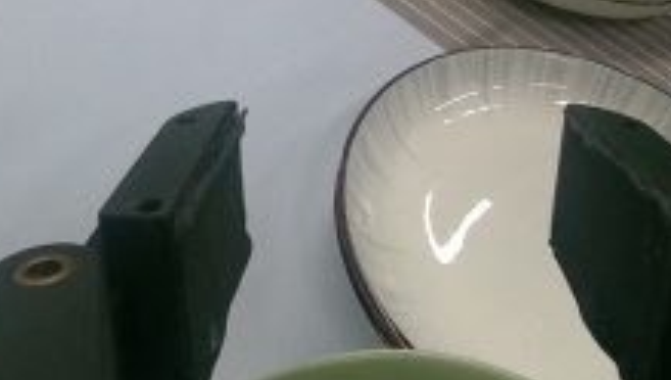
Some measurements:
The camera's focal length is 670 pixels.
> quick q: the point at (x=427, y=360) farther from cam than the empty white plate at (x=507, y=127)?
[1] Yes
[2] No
[2] No
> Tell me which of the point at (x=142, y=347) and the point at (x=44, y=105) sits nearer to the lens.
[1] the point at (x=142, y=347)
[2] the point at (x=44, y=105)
[1] the point at (x=142, y=347)
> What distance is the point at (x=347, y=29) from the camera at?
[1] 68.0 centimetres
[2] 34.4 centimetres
[2] 34.4 centimetres
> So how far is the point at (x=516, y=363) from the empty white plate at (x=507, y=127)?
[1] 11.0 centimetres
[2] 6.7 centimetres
[1] 11.0 centimetres
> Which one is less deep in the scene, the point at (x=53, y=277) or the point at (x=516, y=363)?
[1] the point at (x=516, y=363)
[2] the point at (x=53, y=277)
[2] the point at (x=53, y=277)
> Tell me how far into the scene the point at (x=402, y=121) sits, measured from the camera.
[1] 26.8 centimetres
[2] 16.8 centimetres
[1] 26.8 centimetres
